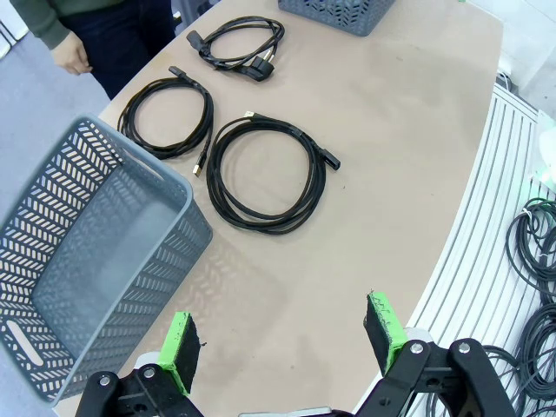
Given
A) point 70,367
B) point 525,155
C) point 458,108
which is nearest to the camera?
point 70,367

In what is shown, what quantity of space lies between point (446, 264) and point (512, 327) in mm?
206

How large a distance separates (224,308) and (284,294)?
0.077 metres

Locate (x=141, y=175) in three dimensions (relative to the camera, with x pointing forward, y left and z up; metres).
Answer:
(0.417, 0.194, 0.054)

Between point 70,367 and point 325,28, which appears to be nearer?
point 70,367

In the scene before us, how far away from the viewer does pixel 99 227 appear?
0.421m

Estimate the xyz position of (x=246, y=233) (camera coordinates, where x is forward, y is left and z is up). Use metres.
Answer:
(0.408, 0.041, -0.027)

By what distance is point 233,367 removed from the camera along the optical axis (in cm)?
35.5

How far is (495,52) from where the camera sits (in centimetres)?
50.3

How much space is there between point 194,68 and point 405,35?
413 millimetres

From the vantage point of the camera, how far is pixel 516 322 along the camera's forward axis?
1.538 ft

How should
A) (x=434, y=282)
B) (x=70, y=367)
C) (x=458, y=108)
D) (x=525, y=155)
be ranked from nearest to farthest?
(x=70, y=367) < (x=458, y=108) < (x=434, y=282) < (x=525, y=155)

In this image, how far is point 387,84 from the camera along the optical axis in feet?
1.564

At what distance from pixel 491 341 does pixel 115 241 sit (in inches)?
26.63

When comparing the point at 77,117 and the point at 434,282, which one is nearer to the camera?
the point at 77,117

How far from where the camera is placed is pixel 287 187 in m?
0.426

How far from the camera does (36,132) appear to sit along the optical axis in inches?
57.20

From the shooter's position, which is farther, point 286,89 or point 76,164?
point 286,89

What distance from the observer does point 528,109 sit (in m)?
0.618

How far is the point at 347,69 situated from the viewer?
48.9 cm

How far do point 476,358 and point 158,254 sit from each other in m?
0.285

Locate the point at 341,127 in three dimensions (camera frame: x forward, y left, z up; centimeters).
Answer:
(45.3, -9.6, 12.8)

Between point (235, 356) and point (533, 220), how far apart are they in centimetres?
64.3
